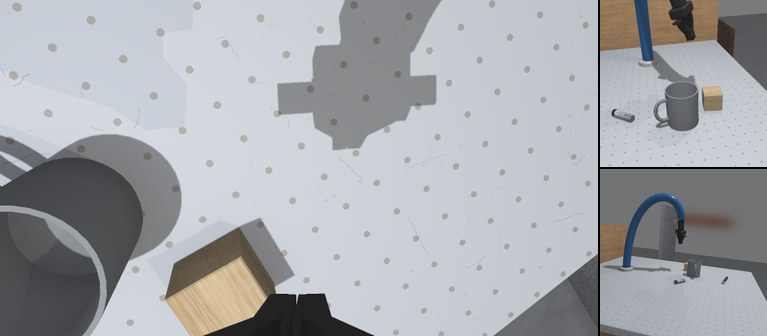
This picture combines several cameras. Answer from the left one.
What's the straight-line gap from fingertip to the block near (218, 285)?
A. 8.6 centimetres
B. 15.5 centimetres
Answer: B.
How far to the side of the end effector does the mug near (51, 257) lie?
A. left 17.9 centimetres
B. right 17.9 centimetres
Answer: A.
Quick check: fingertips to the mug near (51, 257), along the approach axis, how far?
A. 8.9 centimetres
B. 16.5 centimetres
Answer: B.
